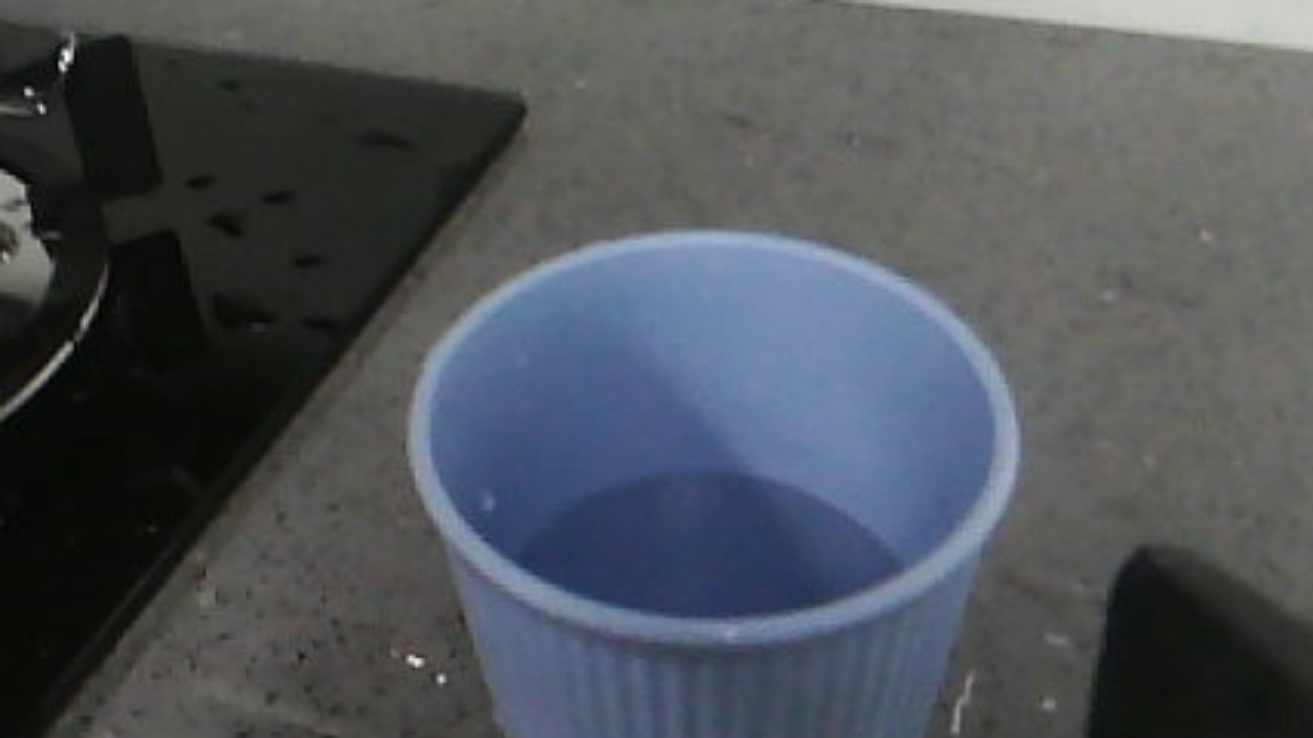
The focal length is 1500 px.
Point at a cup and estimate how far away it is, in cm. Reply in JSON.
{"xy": [714, 459], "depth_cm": 25.8}
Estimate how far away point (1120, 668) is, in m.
0.113
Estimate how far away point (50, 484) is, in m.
0.350
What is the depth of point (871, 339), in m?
0.236
